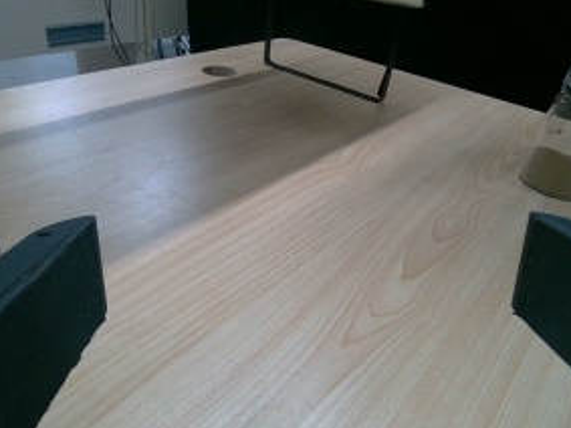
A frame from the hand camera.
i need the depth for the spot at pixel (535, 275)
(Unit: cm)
9.9 centimetres

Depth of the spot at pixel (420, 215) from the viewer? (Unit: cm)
36.8 centimetres

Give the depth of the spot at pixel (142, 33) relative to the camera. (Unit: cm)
162.4 centimetres

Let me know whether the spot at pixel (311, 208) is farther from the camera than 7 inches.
yes

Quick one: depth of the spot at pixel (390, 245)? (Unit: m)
0.329 metres

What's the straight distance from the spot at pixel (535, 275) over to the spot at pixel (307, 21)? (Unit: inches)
50.7 inches

